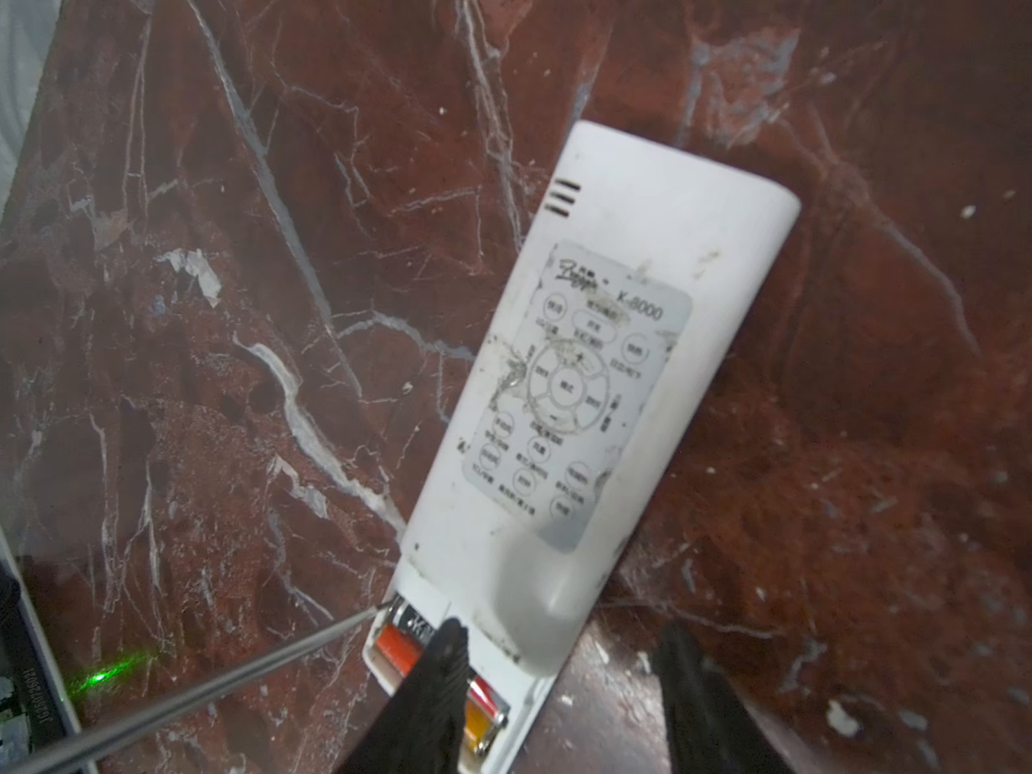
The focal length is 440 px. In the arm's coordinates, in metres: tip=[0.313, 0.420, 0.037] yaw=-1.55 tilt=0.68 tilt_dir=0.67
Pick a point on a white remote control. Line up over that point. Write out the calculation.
White remote control: at (657, 235)
Where the gripper would land: (568, 622)
Offset right in the picture ≈ 0.023 m
Offset up in the picture ≈ 0.081 m
Picture right, in the arm's axes = (cos(yaw), sin(yaw)) = (cos(-1.55), sin(-1.55)) = (0.021, -1.000)
Picture up, in the arm's axes = (-sin(yaw), cos(yaw)) = (1.000, 0.021)
Move = offset right × picture right + offset up × picture up = 0.023 × (0.021, -1.000) + 0.081 × (1.000, 0.021) = (0.081, -0.021) m
Goal = tip + move = (0.313, 0.420) + (0.081, -0.021) = (0.394, 0.399) m
Length of the move = √(0.081² + (-0.021)²) = 0.084 m
Lined up already (within 0.02 m)? 0.084 ≥ 0.02, so no
